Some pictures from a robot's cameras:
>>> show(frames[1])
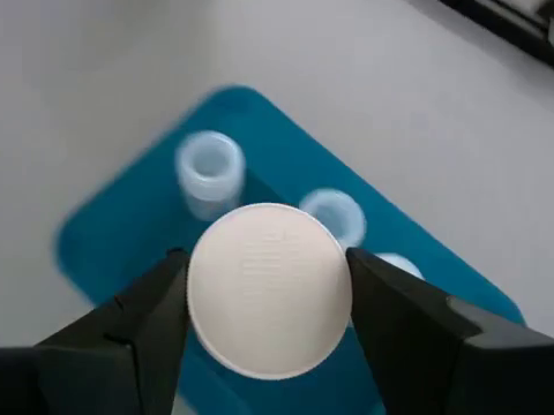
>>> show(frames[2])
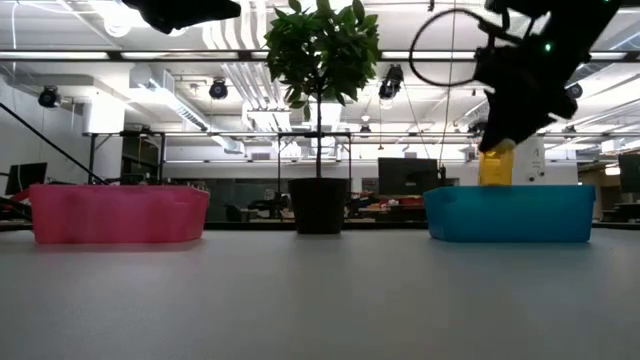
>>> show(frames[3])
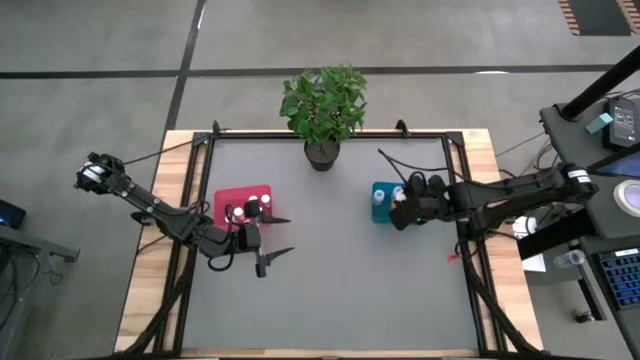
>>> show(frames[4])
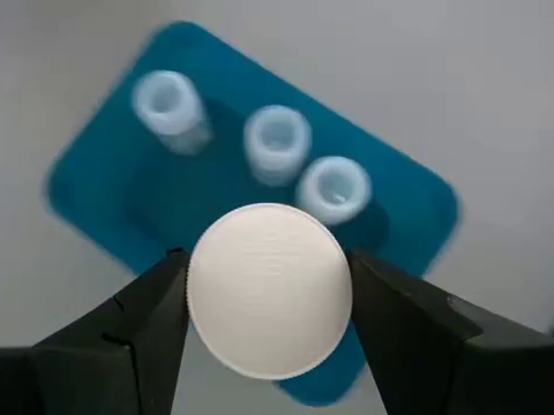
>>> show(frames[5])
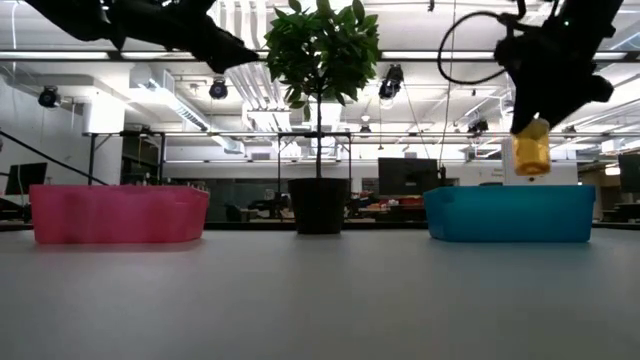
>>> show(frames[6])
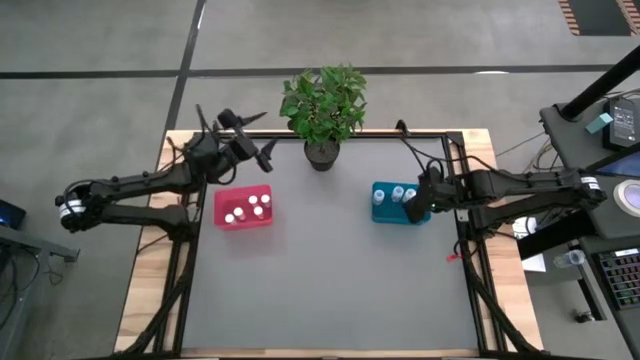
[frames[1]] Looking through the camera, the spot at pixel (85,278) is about seventeen centimetres away.
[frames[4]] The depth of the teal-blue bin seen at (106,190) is twenty-four centimetres.
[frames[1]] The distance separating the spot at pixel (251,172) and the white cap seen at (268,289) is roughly sixteen centimetres.
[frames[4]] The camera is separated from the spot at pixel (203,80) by twenty-two centimetres.
